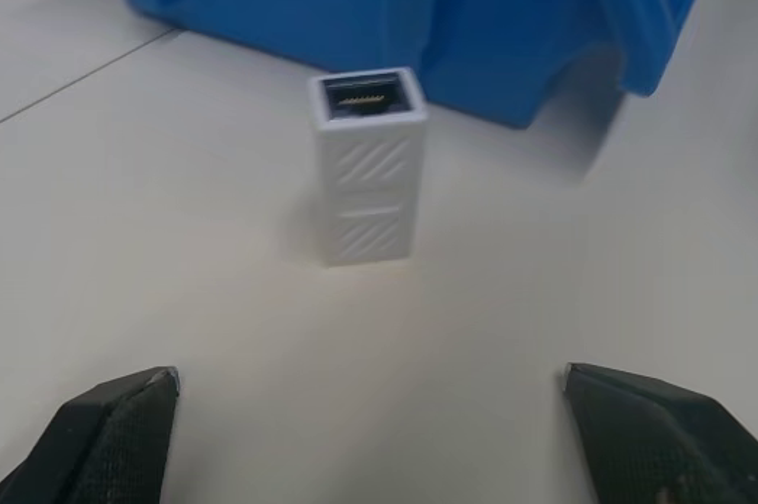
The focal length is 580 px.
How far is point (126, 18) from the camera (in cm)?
20.3
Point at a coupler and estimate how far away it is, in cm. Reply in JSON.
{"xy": [365, 164], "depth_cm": 10.7}
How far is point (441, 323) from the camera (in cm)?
11.4
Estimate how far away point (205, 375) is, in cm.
10.8
